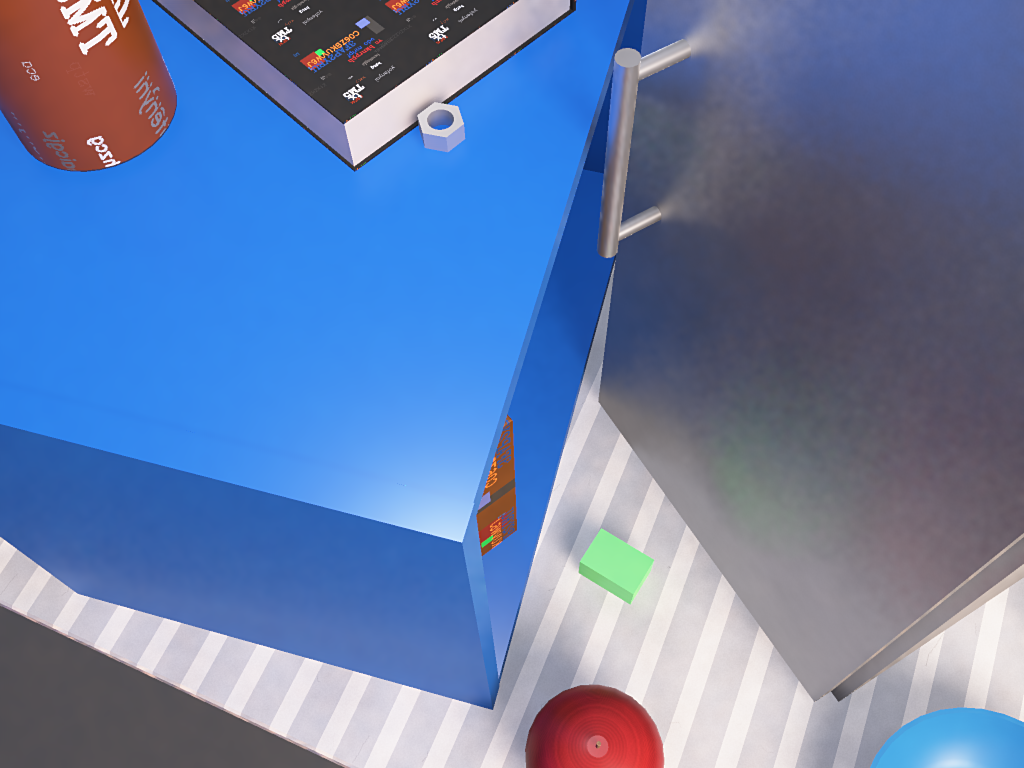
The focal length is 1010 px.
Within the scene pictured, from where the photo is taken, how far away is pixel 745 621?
0.686 meters

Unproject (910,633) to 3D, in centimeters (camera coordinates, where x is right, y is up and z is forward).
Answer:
(20.7, -13.0, 52.6)

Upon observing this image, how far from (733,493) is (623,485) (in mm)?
134

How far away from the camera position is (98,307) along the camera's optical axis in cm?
42.8

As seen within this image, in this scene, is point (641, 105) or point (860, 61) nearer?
point (860, 61)

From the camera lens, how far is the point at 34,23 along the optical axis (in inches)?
15.21

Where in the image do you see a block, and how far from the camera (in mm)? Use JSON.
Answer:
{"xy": [615, 566], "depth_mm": 680}

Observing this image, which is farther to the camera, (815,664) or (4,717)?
(4,717)

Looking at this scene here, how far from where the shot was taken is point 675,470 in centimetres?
68.4

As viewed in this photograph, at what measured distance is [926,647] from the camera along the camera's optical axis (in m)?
0.675

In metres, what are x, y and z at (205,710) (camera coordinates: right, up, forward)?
(-0.391, -0.417, 1.290)

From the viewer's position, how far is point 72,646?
4.371 feet

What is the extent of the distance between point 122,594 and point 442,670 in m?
0.225

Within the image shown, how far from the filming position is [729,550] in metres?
0.664

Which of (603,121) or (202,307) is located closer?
(202,307)

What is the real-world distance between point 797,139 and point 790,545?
0.267m

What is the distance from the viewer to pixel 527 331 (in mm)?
421

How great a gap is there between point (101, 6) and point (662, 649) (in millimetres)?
504
